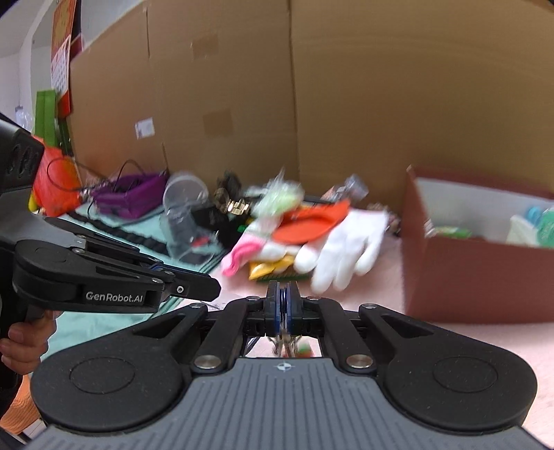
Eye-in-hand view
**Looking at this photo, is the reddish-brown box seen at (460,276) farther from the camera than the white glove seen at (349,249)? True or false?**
false

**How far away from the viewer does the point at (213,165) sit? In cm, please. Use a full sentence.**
Seen from the camera, the point at (213,165) lies at a depth of 52.5 centimeters.

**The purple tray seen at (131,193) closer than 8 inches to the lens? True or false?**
false

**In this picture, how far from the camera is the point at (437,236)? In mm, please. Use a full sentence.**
The distance from the camera to the point at (437,236) is 179 millimeters.

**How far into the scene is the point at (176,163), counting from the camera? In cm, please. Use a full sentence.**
Relative to the camera, the point at (176,163) sits at a depth of 56.4 centimeters.

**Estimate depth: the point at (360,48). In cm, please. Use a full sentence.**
The camera sees the point at (360,48) at a depth of 30.8 centimeters.

